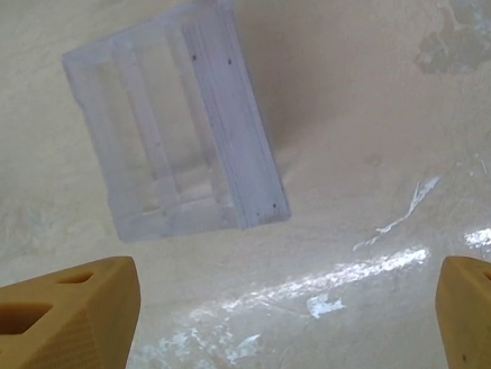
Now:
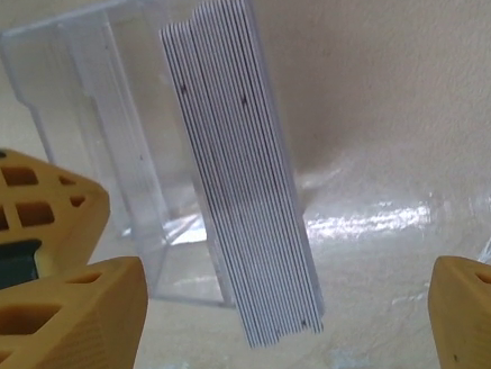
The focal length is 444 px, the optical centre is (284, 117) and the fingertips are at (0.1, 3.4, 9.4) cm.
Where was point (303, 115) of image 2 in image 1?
[276, 105]
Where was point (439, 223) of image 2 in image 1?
[379, 178]
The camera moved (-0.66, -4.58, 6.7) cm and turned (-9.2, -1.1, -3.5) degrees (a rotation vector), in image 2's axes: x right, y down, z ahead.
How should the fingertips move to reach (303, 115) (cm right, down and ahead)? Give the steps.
Same point in image 1: (276, 105)
Lens distortion: small
With the camera's turn undone = (276, 105) rotated by (9.2, 1.1, 3.5) degrees = (287, 33)
Disparity in y = 33 - 115 = -82 px
Pixels from centre = 33 - 117 = -84 px
Depth = (focal length * move down - pixels from centre * move ahead) / disparity = (444 * (-4.58) - (-84) * 6.7) / (-82) = (-2033.52 - (-562.8)) / (-82) = -1470.72 / (-82) = 17.9 cm
Right of the camera = (x - centre x) * depth / focal length = (303 - 284) * 17.9 / 444 = 0.8 cm
Down from the camera = (y - centre y) * depth / focal length = (115 - 117) * 17.9 / 444 = -0.1 cm
From the fingertips = (right, down, depth) - fingertips = (0.8, -0.1, 17.9) - (0.1, 3.4, 9.4) = (0.7, -3.5, 8.5) cm
Would closing now pinch that exact spot? no
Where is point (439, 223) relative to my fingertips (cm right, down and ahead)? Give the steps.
Same point in image 1: (379, 178)
Lens distortion: small
With the camera's turn undone = (379, 178) rotated by (9.2, 1.1, 3.5) degrees = (385, 112)
Disparity in y = 112 - 223 = -111 px
Pixels from centre = 112 - 117 = -5 px
Depth = (focal length * move down - pixels from centre * move ahead) / disparity = (444 * (-4.58) - (-5) * 6.7) / (-111) = (-2033.52 - (-33.5)) / (-111) = -2000.02 / (-111) = 18.0 cm
Right of the camera = (x - centre x) * depth / focal length = (439 - 284) * 18.0 / 444 = 6.3 cm
Down from the camera = (y - centre y) * depth / focal length = (223 - 117) * 18.0 / 444 = 4.3 cm
From the fingertips = (right, down, depth) - fingertips = (6.3, 4.3, 18.0) - (0.1, 3.4, 9.4) = (6.2, 0.9, 8.6) cm
Would closing now pinch that exact spot? no
